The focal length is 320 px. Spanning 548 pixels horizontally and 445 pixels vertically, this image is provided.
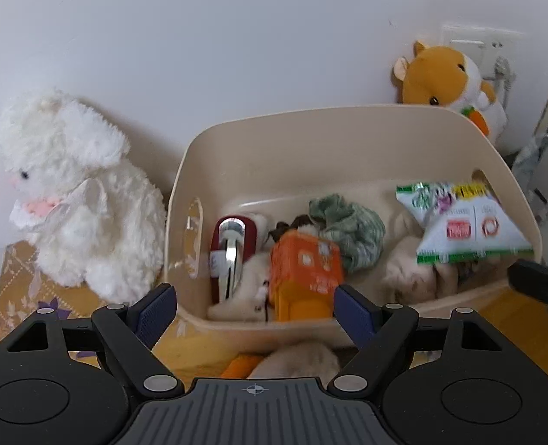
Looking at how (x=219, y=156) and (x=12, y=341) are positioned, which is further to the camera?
(x=219, y=156)

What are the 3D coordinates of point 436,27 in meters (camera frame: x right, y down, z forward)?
(0.163, -0.191, 0.244)

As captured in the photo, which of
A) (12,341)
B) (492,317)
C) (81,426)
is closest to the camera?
(81,426)

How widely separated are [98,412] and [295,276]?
204 mm

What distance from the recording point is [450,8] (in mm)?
224

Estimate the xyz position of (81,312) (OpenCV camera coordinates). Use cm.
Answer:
(-24.7, 11.7, 34.8)

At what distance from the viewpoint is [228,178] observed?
1.140 feet

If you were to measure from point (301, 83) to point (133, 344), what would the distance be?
1.085 ft

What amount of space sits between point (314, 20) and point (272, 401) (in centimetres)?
33.1

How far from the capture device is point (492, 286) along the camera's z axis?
0.199 metres

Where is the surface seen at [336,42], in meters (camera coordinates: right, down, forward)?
(0.066, -0.186, 0.292)

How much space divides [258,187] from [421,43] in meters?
0.240

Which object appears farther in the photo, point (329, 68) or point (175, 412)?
point (329, 68)

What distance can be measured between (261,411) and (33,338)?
0.237 feet

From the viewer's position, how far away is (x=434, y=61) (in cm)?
27.0

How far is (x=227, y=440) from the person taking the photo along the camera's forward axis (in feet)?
0.151

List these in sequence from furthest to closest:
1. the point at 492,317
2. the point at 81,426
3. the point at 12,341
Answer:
the point at 492,317, the point at 12,341, the point at 81,426

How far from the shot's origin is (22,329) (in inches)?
2.76

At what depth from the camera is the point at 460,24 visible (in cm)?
23.1

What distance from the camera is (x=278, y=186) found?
0.361 metres

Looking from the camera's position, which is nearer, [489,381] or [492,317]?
[489,381]

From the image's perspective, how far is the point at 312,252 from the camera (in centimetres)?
26.4

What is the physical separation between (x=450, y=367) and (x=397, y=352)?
1.6 cm
